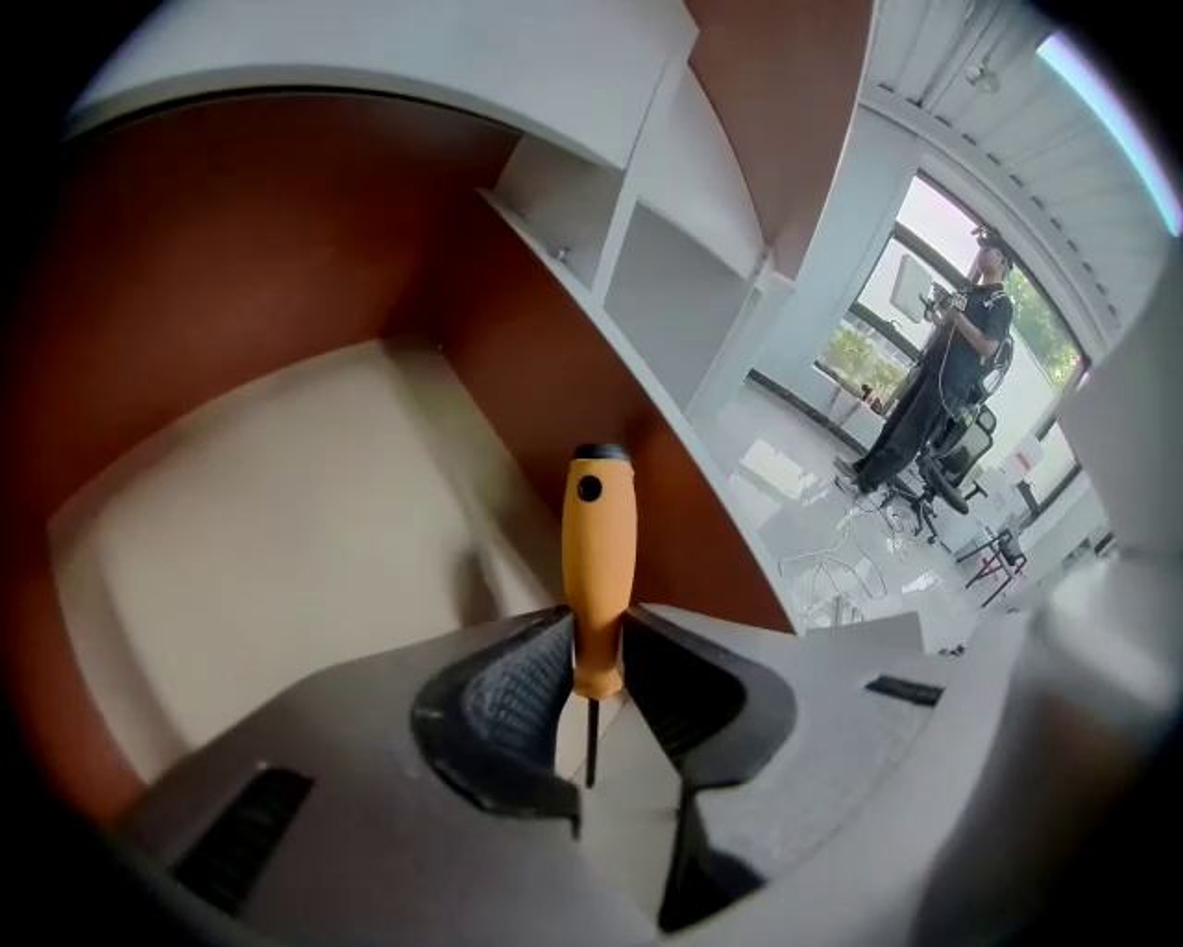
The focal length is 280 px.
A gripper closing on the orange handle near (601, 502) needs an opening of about 26 mm.
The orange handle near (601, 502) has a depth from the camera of 103 mm.
